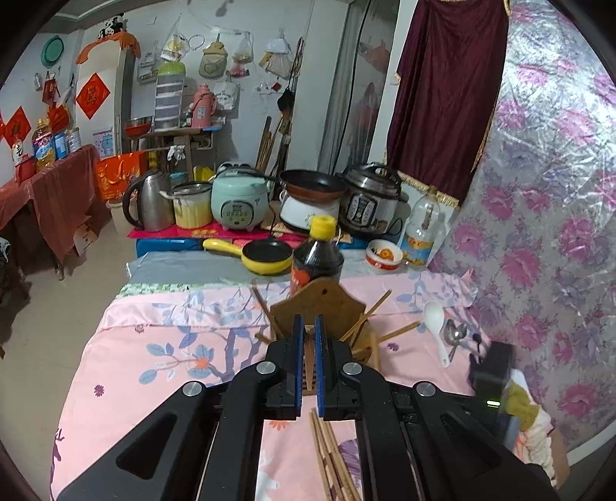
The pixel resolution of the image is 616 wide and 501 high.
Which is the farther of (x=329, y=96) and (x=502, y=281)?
(x=329, y=96)

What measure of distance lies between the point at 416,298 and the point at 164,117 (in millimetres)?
2060

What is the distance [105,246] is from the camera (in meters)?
1.324

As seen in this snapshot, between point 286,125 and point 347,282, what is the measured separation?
1.873 m

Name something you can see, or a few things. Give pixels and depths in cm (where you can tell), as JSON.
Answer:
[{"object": "small bowl", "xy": [384, 255], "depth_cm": 74.2}, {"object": "clear bottle", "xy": [422, 231]}, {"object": "wooden utensil holder", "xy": [322, 308]}, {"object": "flowered wall", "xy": [539, 231]}, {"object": "yellow pan", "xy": [266, 254], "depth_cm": 67.2}, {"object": "dark sauce bottle", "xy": [318, 258], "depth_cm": 32.6}]

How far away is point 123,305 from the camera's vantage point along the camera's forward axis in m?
0.434

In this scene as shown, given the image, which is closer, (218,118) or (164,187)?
(164,187)

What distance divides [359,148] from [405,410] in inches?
92.19

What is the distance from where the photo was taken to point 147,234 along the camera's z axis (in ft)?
2.470

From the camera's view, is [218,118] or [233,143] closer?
[218,118]

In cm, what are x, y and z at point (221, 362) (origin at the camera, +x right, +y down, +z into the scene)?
(-15.9, 18.2, 38.1)

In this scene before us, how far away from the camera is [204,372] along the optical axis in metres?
0.355

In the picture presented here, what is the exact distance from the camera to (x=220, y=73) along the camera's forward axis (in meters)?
1.492

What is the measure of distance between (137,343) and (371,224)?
0.852m

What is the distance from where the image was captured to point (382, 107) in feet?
3.415

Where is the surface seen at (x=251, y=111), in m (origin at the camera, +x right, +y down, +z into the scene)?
(-0.533, -1.405, 1.838)

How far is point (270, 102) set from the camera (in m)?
1.822

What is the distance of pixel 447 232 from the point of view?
75.2 centimetres
